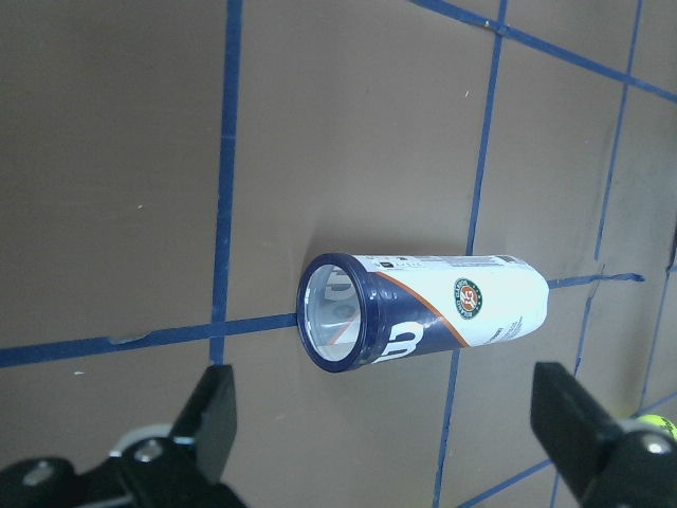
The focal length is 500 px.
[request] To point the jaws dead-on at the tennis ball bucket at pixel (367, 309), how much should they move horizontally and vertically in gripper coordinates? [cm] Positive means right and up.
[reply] (-0.2, -2.3)
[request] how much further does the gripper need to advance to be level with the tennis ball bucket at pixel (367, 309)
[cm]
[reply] 13.3
